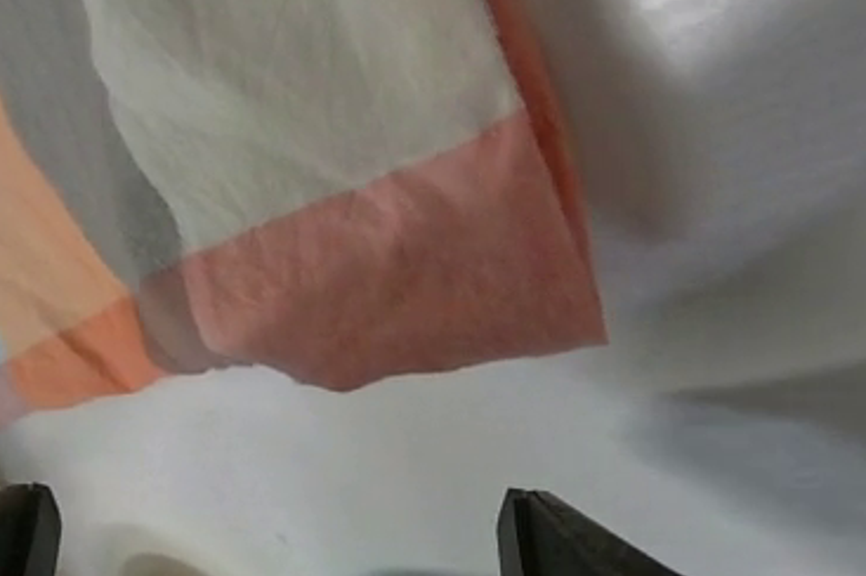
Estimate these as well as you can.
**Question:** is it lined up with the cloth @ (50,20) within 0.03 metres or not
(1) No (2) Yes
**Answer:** 1

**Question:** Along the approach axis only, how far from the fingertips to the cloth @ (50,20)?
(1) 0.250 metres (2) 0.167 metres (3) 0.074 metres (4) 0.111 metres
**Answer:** 4

